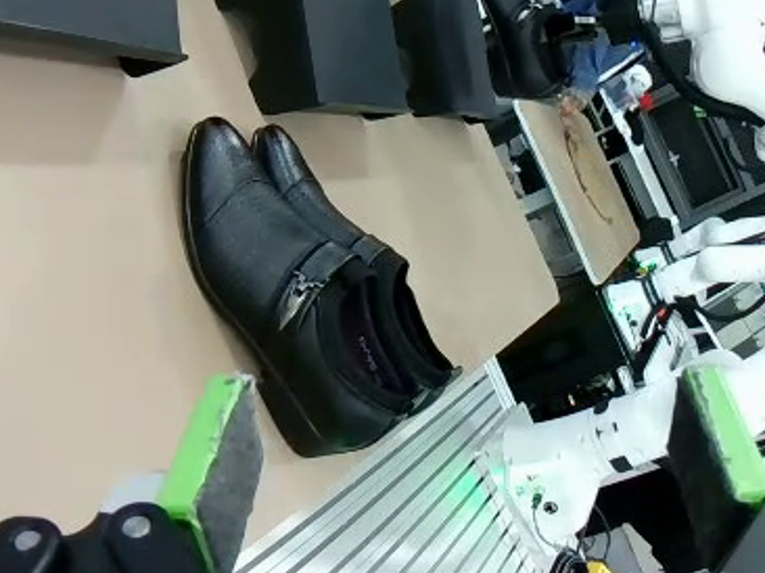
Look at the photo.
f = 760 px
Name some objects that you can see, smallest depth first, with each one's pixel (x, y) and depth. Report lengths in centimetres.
black leather shoe: [299, 300]; 50.2 cm
black leather shoe: [402, 329]; 57.6 cm

